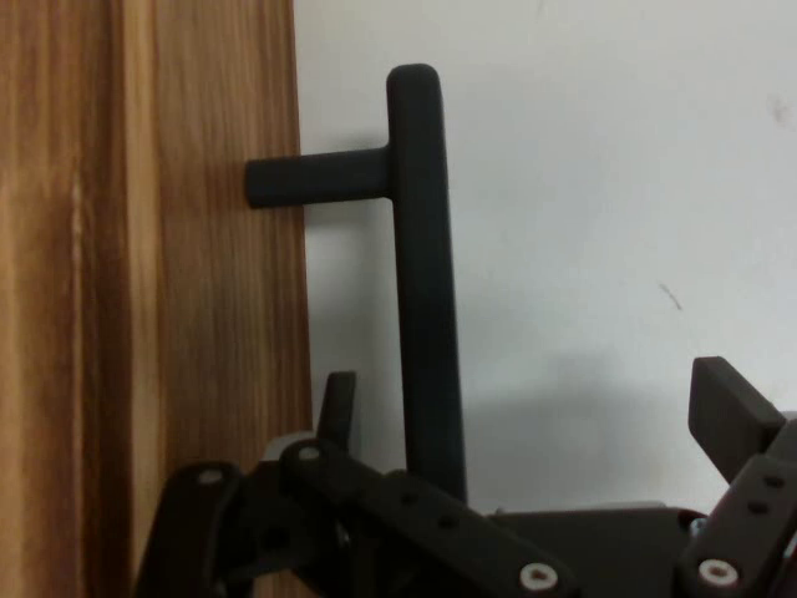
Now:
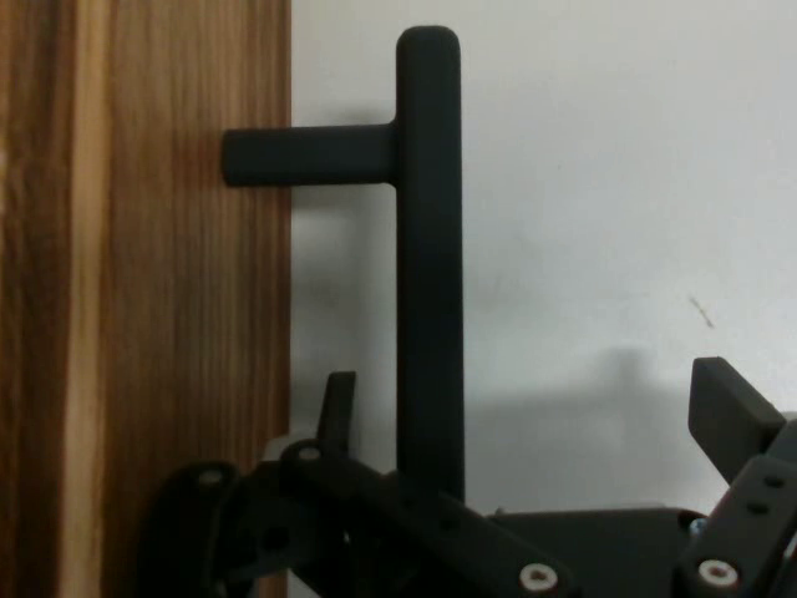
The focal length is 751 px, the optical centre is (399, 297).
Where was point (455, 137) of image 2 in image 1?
[440, 156]
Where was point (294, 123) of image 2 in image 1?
[303, 151]
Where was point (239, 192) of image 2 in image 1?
[261, 212]
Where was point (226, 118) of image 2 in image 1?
[247, 151]
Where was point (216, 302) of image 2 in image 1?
[245, 306]
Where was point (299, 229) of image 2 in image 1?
[312, 241]
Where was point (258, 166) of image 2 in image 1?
[275, 189]
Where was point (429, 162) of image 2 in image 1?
[419, 178]
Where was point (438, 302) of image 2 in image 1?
[433, 295]
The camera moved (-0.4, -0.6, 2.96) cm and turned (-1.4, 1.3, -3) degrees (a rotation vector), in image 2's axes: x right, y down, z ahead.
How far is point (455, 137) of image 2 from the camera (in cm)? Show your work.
In image 1: (440, 156)
Lens distortion: small
Without the rotation = (440, 156) rotated by (1.4, -1.3, 3) degrees = (431, 139)
Shift in x = 431 - 455 = -24 px
Pixels from centre = 431 - 399 = 32 px
Depth = (focal length * move right - pixels from centre * move ahead) / shift = (751 * (-0.4) - 32 * 2.96) / (-24) = (-300.4 - 94.72) / (-24) = -395.12 / (-24) = 16.5 cm
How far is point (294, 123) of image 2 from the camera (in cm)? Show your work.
In image 1: (303, 151)
Lens distortion: small
Without the rotation = (303, 151) rotated by (1.4, -1.3, 3) degrees = (293, 126)
Shift in y = 126 - 123 = 3 px, too small to triangulate
Depth ~ 24.0 cm
